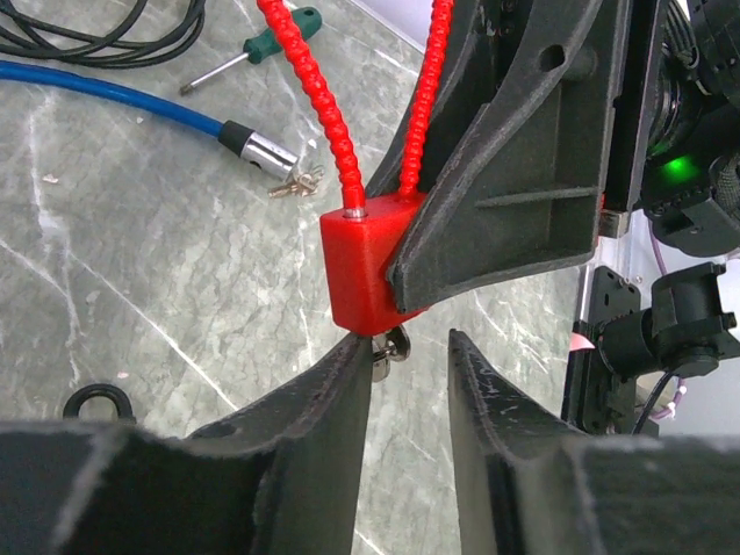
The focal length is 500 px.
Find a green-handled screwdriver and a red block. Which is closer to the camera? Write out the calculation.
Green-handled screwdriver: pixel (263, 47), depth ≈ 43.6 cm
Red block: pixel (361, 240), depth ≈ 12.1 cm
Depths: 12.1 < 43.6
Closer to the camera: red block
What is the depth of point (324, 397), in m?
0.091
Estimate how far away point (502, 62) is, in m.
0.169
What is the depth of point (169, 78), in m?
0.397
